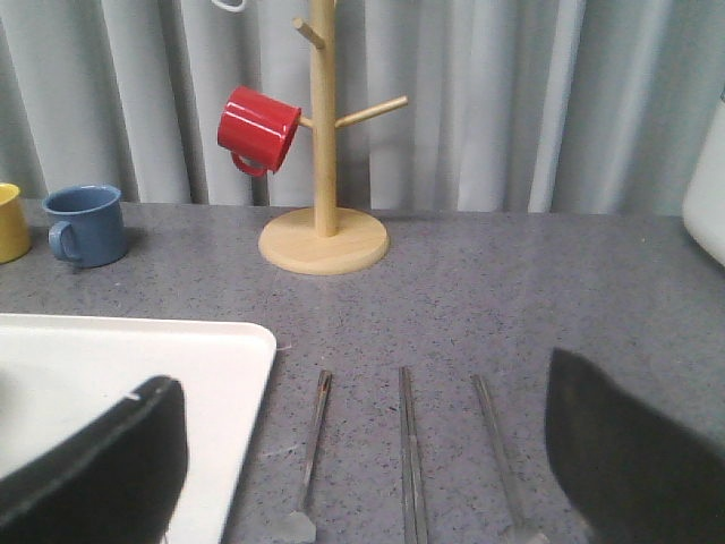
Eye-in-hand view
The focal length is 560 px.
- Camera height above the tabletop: 30.8 centimeters
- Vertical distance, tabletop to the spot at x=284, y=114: 15.0 centimeters
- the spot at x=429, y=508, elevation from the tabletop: 0.0 centimeters
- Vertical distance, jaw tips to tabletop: 22.2 centimeters
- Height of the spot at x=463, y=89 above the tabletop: 15.1 centimeters
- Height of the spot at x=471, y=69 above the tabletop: 17.5 centimeters
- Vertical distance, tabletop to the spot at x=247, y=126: 14.1 centimeters
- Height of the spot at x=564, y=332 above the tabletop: 0.0 centimeters
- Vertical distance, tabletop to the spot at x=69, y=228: 5.0 centimeters
